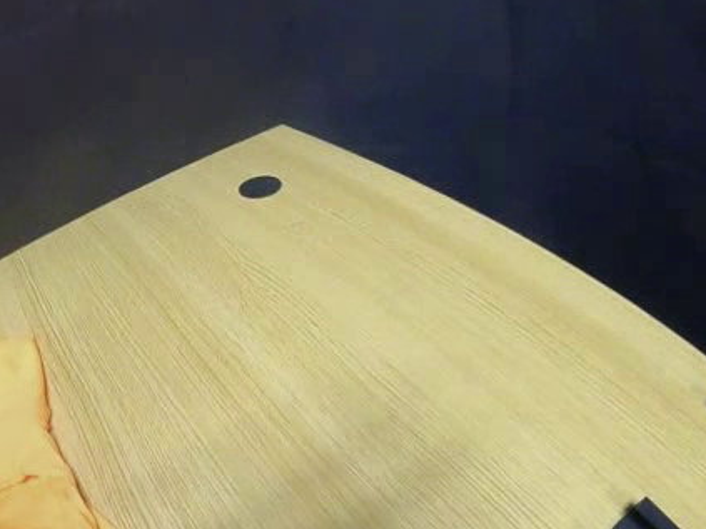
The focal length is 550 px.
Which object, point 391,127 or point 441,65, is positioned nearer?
point 441,65

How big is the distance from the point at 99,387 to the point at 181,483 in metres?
0.14

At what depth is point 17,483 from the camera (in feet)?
1.03

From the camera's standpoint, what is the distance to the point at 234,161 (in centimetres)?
72.3

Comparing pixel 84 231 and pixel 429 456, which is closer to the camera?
pixel 429 456

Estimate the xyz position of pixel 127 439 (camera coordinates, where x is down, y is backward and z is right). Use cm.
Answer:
(15.2, -36.0, -16.7)

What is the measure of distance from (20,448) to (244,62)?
1.934 ft

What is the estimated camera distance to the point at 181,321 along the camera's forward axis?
46.7 centimetres

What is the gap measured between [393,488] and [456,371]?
0.12 metres

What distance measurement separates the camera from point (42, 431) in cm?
35.5

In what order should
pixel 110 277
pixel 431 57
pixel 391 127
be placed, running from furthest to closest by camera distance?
1. pixel 391 127
2. pixel 431 57
3. pixel 110 277

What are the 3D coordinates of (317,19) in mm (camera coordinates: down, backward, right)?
(-390, -689, -18)

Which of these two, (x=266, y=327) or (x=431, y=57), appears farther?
(x=431, y=57)

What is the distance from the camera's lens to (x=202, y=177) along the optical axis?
69.3 centimetres

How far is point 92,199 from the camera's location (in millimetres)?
635

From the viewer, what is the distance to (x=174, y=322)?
1.529 ft

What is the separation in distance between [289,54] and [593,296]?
1.701 feet

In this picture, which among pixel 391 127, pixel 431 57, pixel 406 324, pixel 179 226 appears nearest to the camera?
pixel 406 324

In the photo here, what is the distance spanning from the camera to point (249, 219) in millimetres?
595

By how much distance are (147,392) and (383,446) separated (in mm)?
197

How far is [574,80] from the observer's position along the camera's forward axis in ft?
2.26

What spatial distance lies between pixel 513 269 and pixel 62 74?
524 millimetres

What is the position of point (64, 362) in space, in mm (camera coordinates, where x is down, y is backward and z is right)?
(100, -431, -262)
